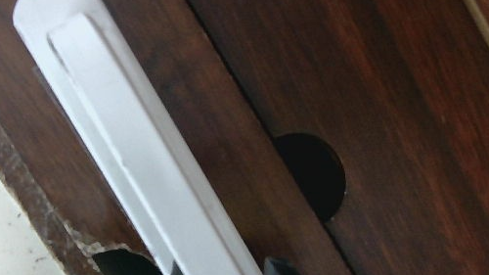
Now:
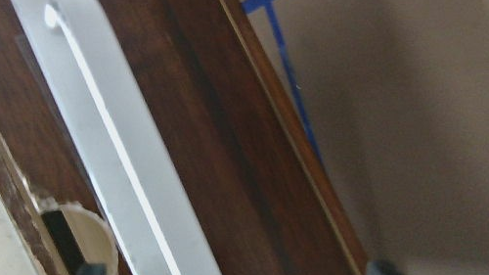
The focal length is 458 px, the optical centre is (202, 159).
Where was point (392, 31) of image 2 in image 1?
out of view
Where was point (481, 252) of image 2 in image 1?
out of view
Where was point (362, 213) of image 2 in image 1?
out of view
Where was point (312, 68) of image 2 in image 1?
out of view
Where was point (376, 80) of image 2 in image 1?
out of view
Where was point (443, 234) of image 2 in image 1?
out of view
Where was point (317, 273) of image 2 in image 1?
out of view
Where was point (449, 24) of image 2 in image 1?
out of view
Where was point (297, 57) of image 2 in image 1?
out of view
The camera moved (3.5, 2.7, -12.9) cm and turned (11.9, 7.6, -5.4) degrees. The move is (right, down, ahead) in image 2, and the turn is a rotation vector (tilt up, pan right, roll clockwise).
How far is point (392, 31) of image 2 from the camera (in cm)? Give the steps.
Match in image 1: out of view, so can't triangulate
Depth by eye ≈ 22.0 cm
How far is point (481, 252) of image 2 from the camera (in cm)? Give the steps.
Match in image 1: out of view, so can't triangulate
Depth by eye ≈ 23.3 cm
